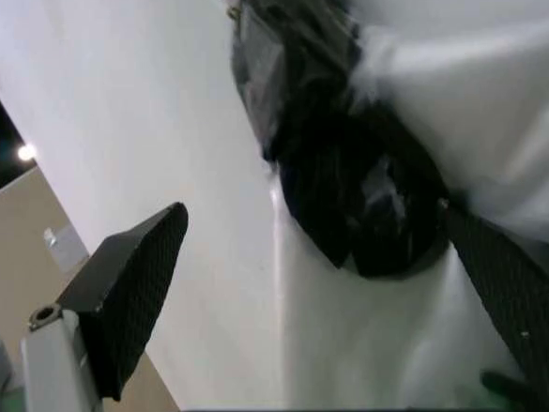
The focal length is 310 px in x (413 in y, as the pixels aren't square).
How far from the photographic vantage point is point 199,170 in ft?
0.836

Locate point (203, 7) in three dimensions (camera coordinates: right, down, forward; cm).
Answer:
(-4.2, -8.7, 18.0)

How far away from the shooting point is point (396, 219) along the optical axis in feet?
0.354

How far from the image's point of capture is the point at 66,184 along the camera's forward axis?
2.165 ft

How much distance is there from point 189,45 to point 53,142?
1.746 ft

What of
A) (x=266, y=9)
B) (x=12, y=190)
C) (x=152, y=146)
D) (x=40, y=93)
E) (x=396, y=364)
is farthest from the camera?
(x=12, y=190)

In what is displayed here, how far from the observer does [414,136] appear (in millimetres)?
98

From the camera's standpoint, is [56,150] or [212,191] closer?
[212,191]

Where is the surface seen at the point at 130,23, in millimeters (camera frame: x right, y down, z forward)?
(-114, -109, 245)

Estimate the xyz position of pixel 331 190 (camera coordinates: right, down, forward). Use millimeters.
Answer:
(22, -4, 117)

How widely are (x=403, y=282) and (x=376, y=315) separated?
18 mm

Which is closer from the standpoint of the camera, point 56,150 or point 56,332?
point 56,332

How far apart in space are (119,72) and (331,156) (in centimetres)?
25.5

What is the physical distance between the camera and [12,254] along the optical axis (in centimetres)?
173.4

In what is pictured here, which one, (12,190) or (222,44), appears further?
(12,190)

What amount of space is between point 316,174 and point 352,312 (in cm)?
5.8

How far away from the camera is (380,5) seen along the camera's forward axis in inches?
4.38

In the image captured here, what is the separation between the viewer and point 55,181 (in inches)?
29.09

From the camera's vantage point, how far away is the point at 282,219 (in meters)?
0.152

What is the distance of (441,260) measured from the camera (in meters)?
0.111

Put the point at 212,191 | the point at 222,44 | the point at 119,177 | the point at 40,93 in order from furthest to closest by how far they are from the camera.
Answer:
the point at 40,93 → the point at 119,177 → the point at 212,191 → the point at 222,44

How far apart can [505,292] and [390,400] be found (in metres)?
0.077

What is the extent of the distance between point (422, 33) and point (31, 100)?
27.96 inches
